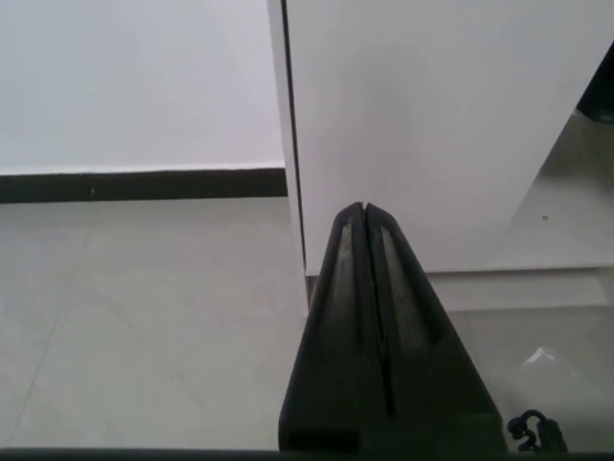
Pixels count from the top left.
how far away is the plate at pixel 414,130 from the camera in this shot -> This photo doesn't show any plate.
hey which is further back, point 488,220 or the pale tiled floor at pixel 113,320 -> the pale tiled floor at pixel 113,320
